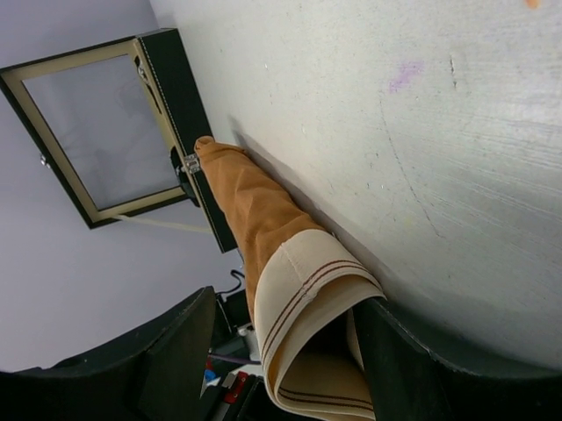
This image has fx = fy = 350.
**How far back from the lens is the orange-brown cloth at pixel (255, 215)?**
Its depth is about 177 mm.

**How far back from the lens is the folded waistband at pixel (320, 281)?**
Its depth is about 126 mm.

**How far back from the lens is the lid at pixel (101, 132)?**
Its depth is about 678 mm.

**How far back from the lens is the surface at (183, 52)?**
Its depth is about 422 mm.

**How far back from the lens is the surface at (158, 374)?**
Its depth is about 70 mm.

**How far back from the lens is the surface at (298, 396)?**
Its depth is about 134 mm.

